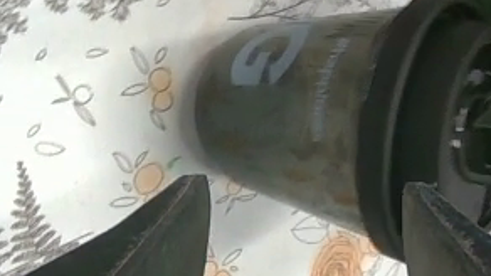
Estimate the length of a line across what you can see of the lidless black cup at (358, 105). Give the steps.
True size: about 7.6 cm
Endpoints: (342, 16), (387, 252)
Size in the image = sqrt((387 - 342)^2 + (252 - 16)^2) = 240 px
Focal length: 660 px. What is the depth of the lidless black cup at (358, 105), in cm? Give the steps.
Depth = focal length * true size / size in the image = 660 * 7.6 / 240 = 20.9 cm
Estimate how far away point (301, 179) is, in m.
0.211
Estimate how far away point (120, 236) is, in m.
0.105
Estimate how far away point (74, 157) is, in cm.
22.2
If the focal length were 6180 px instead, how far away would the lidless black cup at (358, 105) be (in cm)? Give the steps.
Depth = focal length * true size / size in the image = 6180 * 7.6 / 240 = 195.7 cm
